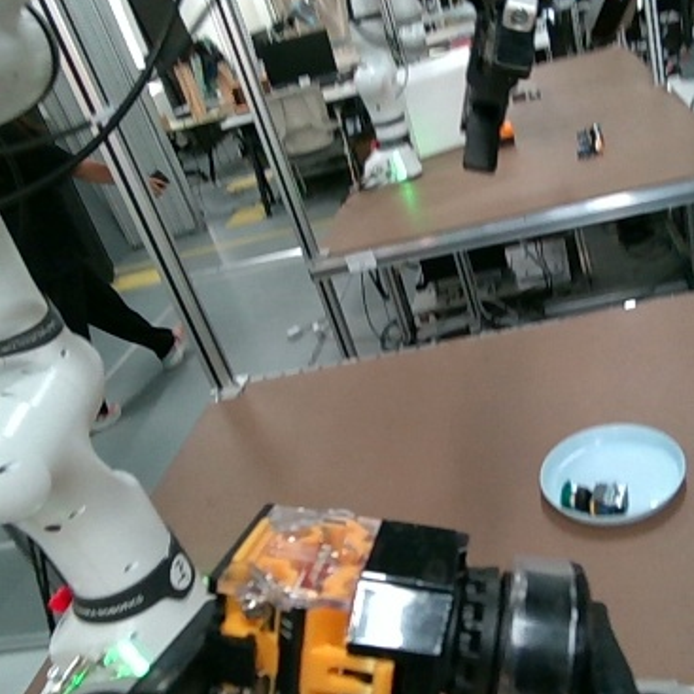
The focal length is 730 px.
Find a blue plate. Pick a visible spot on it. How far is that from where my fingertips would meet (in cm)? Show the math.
Where the fingertips would meet: pixel (407, 634), depth ≈ 16.4 cm
Blue plate: pixel (638, 458), depth ≈ 96.1 cm
Ahead = object depth - fingertip depth = 96.1 - 16.4 = 79.7 cm
Right of the fingertips ≈ 25.0 cm
Down from the fingertips ≈ 5.9 cm
Straight-line distance = sqrt(ahead^2 + right^2 + down^2) = sqrt(79.7^2 + 25.0^2 + 5.9^2) = 83.7 cm
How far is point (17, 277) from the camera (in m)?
0.643
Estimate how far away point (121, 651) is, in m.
0.779
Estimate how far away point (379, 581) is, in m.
0.128
